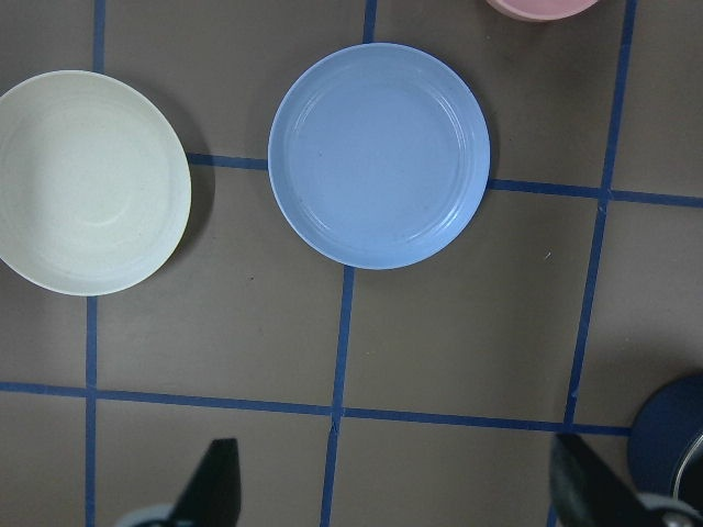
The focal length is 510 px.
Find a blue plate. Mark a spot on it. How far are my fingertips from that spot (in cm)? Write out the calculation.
Where the fingertips would meet: at (391, 447), depth ≈ 16.0 cm
Blue plate: at (379, 147), depth ≈ 47.9 cm
Ahead = object depth - fingertip depth = 47.9 - 16.0 = 31.9 cm
Right of the fingertips ≈ 1.2 cm
Down from the fingertips ≈ -16.6 cm
Distance = √(ahead² + right² + down²) = √(31.9² + 1.2² + (-16.6)²) = 36.0 cm
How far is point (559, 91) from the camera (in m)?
0.480
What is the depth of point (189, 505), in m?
0.112
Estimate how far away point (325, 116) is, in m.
0.471
